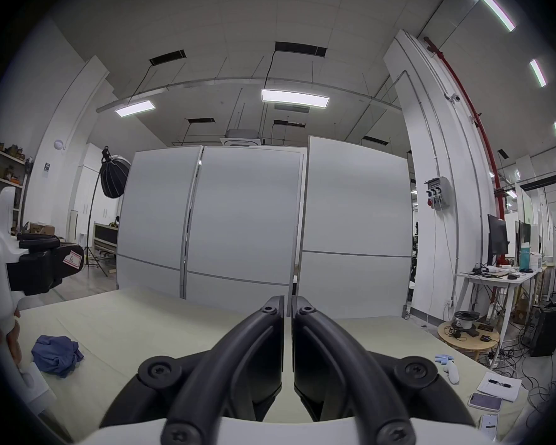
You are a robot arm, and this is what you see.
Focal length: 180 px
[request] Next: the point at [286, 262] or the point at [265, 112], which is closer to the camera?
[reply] the point at [286, 262]
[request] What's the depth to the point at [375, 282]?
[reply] 4.8 feet
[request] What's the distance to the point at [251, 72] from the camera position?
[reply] 12.4 feet
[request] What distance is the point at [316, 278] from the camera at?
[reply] 4.8 feet
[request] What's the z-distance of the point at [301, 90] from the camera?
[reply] 11.8 feet
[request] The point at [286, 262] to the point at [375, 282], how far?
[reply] 2.8 feet
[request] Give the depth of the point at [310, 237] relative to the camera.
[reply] 4.9 feet
